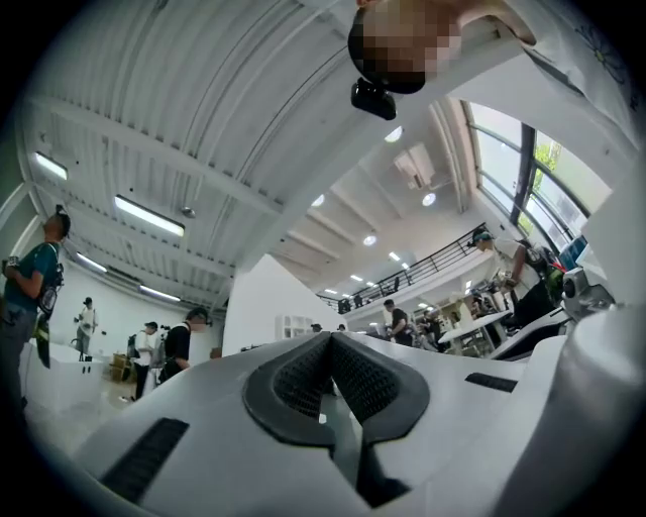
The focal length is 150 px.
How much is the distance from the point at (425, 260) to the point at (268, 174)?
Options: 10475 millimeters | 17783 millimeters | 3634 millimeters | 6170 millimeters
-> 6170 millimeters
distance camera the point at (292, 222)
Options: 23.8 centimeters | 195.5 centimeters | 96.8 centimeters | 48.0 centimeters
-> 195.5 centimeters
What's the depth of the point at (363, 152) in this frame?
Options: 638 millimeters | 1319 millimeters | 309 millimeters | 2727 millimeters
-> 1319 millimeters
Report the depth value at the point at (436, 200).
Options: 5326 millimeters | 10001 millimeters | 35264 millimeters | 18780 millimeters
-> 5326 millimeters
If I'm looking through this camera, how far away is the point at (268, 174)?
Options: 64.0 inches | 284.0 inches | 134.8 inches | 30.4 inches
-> 64.0 inches
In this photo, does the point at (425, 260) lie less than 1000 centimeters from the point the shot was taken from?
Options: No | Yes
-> Yes
